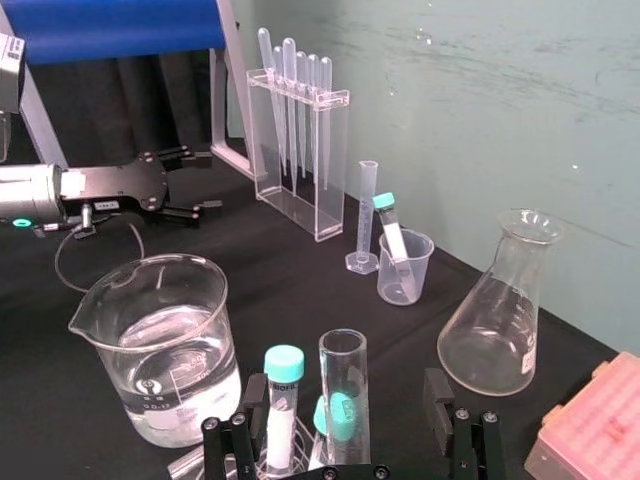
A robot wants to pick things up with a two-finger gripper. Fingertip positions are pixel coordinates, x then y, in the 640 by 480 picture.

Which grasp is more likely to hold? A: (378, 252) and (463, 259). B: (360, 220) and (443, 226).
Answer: B

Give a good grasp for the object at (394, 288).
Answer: [[367, 219], [435, 251]]

